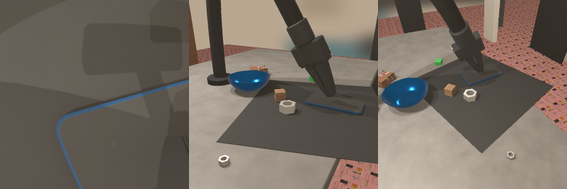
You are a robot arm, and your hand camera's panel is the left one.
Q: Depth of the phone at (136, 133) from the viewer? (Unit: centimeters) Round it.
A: Looks like 10 cm.
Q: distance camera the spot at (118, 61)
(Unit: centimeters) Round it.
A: Approximately 11 cm.
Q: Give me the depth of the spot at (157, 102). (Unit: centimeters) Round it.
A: It's roughly 10 cm from the lens.
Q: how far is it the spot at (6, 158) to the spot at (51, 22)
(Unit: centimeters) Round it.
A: About 10 cm, straight-line.
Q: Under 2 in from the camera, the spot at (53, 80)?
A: no
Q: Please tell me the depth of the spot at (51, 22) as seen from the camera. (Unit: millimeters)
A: The camera is 104 mm from the spot at (51, 22).
